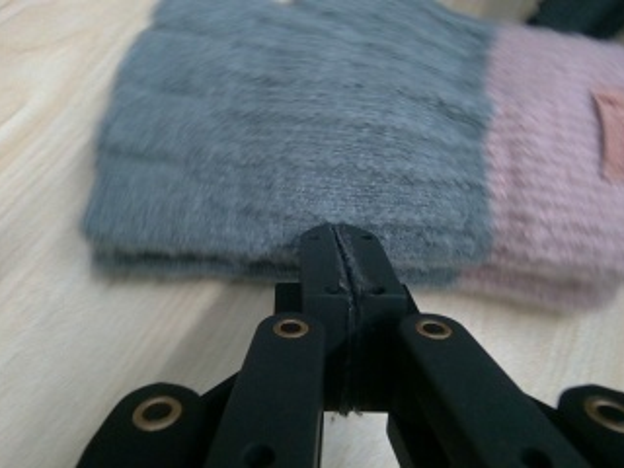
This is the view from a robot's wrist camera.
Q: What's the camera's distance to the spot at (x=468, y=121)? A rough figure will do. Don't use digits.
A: Five inches
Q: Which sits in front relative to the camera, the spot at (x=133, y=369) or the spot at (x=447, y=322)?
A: The spot at (x=447, y=322)
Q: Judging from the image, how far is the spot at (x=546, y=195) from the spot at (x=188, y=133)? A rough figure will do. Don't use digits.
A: Four inches
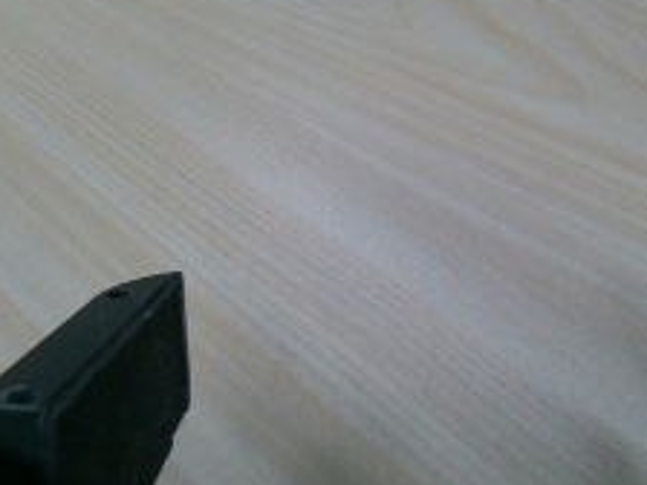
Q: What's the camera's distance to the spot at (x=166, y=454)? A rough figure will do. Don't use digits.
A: Four inches
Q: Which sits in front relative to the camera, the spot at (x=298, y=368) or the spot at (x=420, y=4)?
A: The spot at (x=298, y=368)
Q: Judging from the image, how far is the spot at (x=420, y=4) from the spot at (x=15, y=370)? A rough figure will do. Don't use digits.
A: Six inches
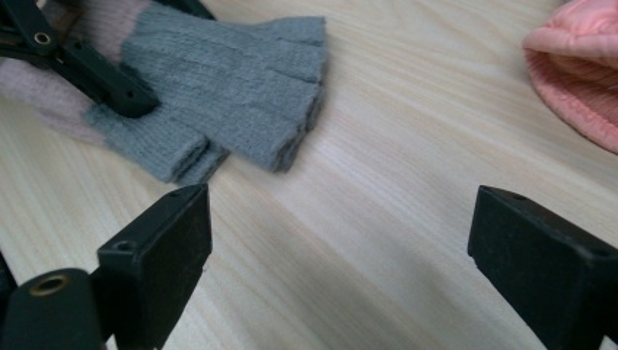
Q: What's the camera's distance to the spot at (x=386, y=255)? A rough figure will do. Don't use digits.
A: Five inches
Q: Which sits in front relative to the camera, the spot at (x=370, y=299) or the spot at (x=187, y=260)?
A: The spot at (x=187, y=260)
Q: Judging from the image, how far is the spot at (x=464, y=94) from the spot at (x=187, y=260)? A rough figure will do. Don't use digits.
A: Six inches
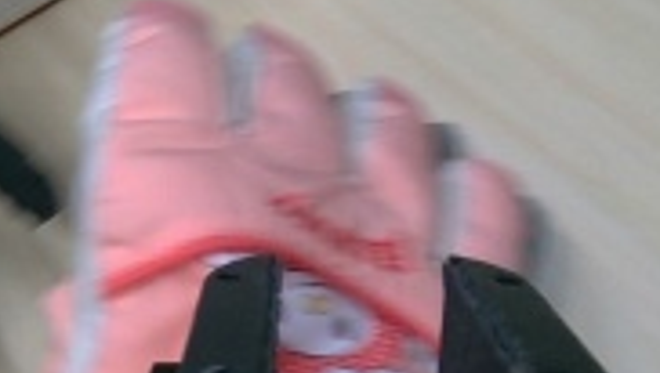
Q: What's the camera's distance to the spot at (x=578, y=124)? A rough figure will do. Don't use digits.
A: Eleven inches
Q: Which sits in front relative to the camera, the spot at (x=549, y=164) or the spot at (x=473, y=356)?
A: The spot at (x=473, y=356)
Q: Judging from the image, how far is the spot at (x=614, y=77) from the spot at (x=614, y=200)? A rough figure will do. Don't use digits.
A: Two inches
